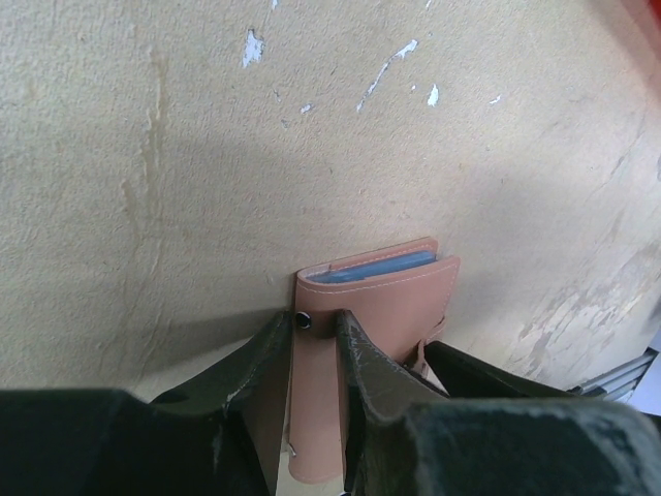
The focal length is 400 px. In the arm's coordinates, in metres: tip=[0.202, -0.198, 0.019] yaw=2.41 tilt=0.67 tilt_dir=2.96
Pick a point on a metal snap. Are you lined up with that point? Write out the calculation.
Metal snap: at (302, 319)
Spot straight below the gripper: (313, 319)
Error right in the image ≈ -0.004 m
Error up in the image ≈ 0.000 m
Image right, in the arm's axes = (cos(yaw), sin(yaw)) = (cos(2.41), sin(2.41)) = (-0.744, 0.668)
Image up, in the arm's axes = (-sin(yaw), cos(yaw)) = (-0.668, -0.744)
Move = error right × image right + error up × image up = -0.004 × (-0.744, 0.668) + 0.000 × (-0.668, -0.744) = (0.003, -0.003) m
Target = tip + move = (0.202, -0.198) + (0.003, -0.003) = (0.205, -0.201) m
Length of the move = √(0.003² + (-0.003)²) = 0.004 m
Lined up (within 0.02 m)? 0.004 < 0.02, so yes
